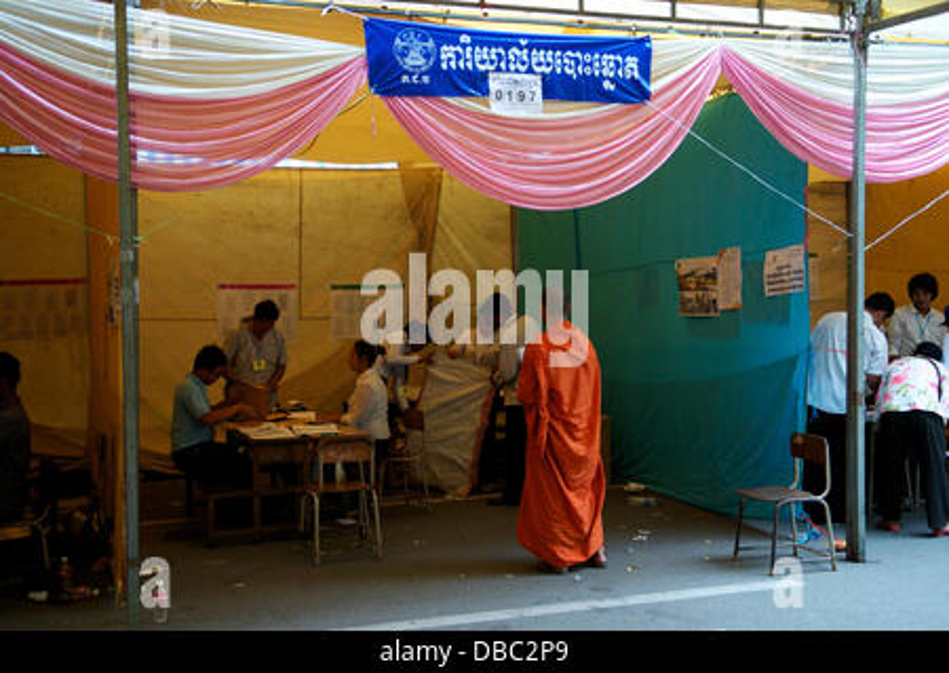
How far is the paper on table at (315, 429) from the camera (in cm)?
617.6
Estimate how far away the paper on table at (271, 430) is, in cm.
620.7
